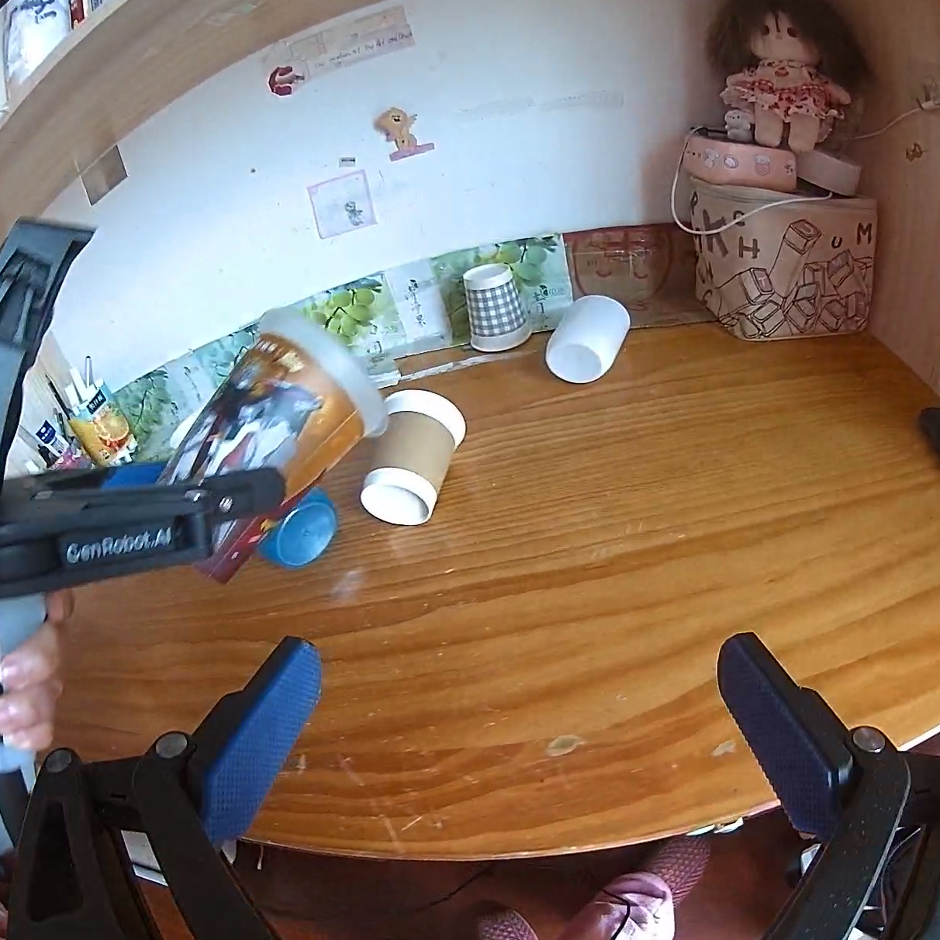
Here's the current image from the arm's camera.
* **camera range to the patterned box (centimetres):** 38.1
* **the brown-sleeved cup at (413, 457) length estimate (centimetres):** 10.1
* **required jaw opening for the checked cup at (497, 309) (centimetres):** 5.9
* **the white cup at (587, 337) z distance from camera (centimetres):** 40.4
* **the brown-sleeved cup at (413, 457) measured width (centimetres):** 5.5
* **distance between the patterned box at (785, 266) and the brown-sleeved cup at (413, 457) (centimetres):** 39.6
